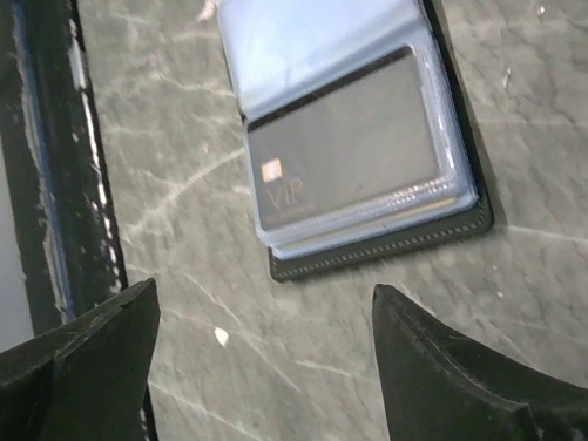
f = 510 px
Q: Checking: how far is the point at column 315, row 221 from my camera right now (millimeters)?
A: I'd estimate 217 millimeters.
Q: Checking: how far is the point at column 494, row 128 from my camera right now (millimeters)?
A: I'd estimate 193 millimeters.
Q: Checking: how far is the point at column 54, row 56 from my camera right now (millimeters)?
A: I'd estimate 360 millimeters.
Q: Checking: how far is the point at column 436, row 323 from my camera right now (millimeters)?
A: I'd estimate 110 millimeters.
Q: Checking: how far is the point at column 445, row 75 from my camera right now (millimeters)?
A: I'd estimate 198 millimeters.
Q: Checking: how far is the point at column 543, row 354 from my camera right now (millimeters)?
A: I'd estimate 186 millimeters.
